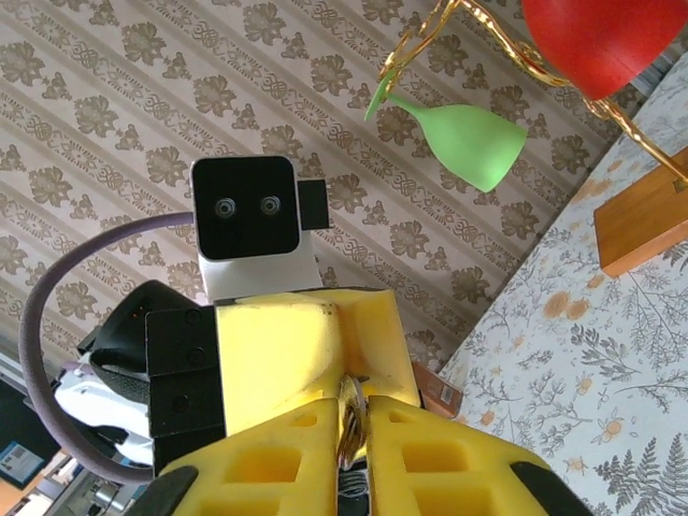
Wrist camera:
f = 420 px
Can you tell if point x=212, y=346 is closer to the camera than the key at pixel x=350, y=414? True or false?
False.
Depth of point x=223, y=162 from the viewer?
Estimated at 16.5 centimeters.
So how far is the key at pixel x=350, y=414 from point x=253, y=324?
Approximately 3.2 centimeters.
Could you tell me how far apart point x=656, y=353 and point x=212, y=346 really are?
37.7 centimeters or so.
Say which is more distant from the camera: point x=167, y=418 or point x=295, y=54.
It's point x=295, y=54.
